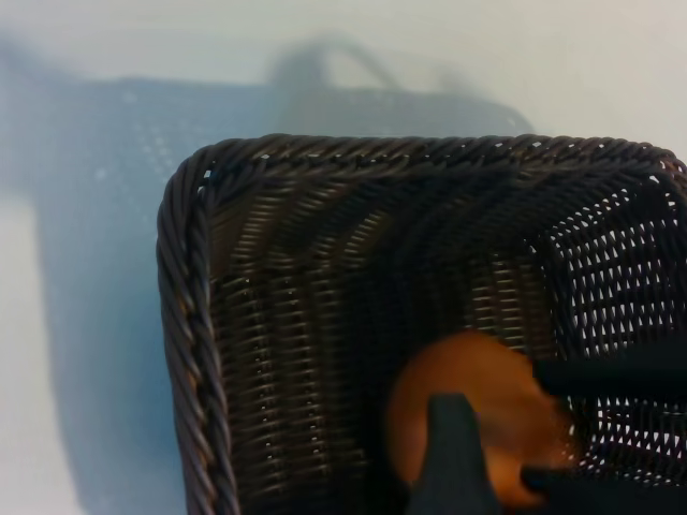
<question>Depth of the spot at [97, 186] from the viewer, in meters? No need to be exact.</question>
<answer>0.25 m</answer>
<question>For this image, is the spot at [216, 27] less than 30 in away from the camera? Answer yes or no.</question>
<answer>yes</answer>
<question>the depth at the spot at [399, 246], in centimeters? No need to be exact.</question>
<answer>29 cm</answer>
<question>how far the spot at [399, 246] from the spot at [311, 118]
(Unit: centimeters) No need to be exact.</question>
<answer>8 cm</answer>
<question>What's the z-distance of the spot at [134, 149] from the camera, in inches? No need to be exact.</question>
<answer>10 in</answer>
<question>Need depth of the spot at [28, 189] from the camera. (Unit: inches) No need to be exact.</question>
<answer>9 in</answer>
